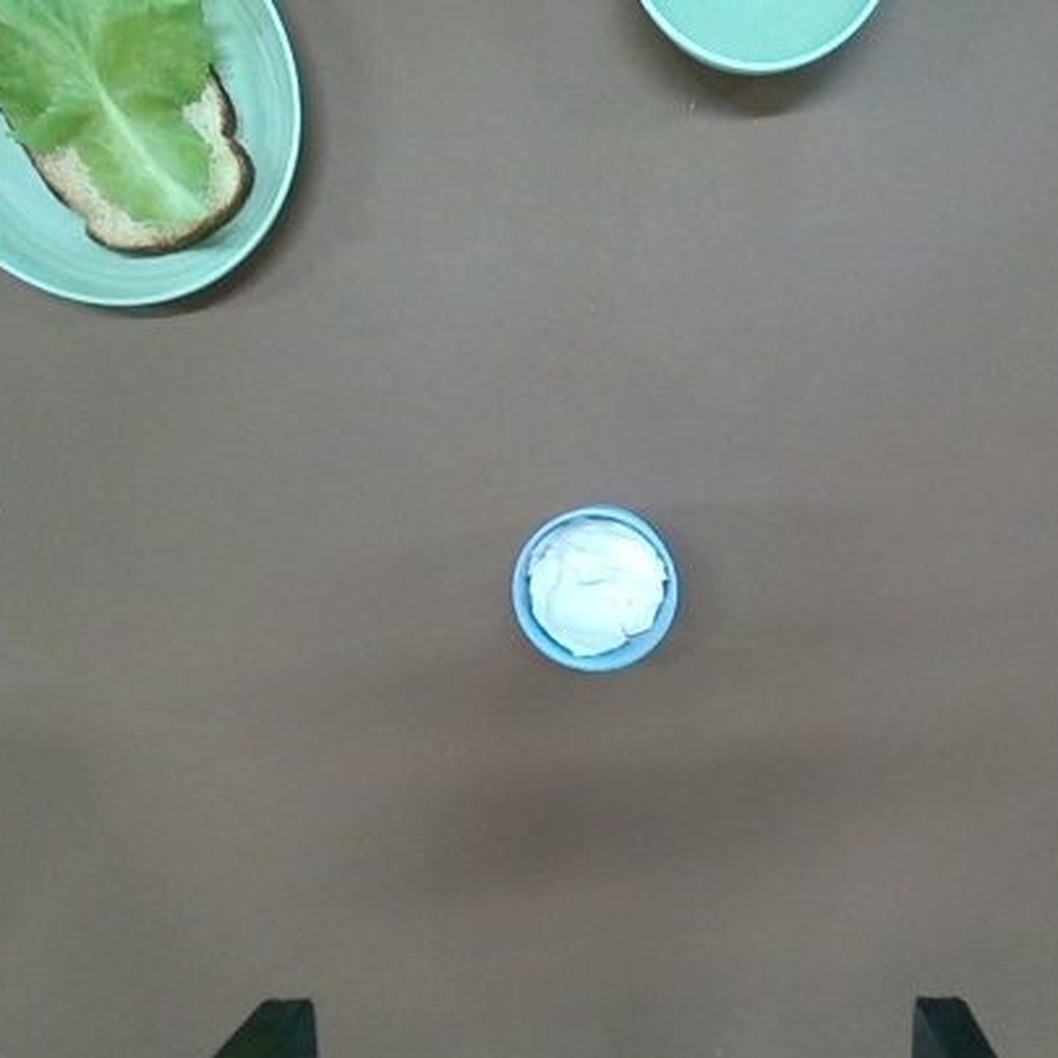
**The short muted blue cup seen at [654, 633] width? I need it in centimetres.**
About 8.3 cm, judging by the image.

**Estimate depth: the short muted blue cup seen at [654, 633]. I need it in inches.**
About 19.9 in.

